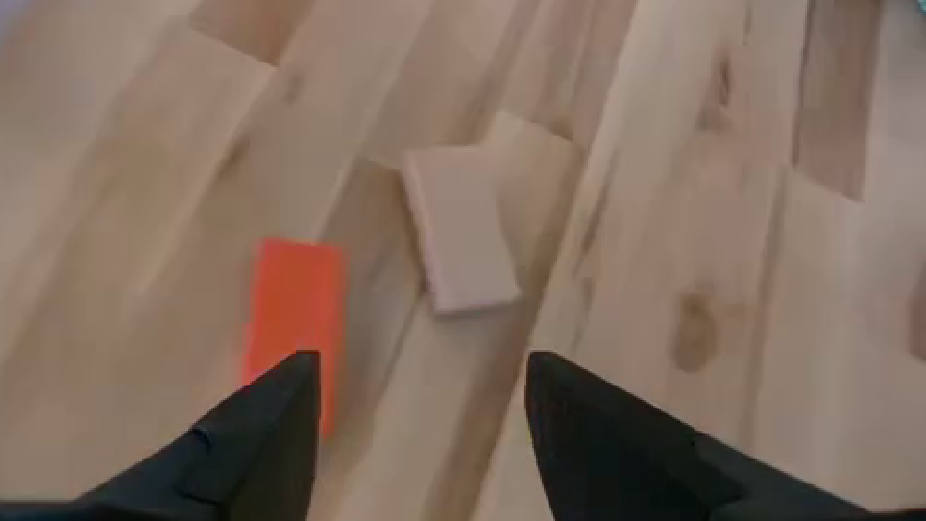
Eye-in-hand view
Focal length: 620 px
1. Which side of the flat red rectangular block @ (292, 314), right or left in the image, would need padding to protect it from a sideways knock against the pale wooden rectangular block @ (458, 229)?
right
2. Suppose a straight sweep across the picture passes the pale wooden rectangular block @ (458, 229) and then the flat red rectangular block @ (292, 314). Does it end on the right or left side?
left
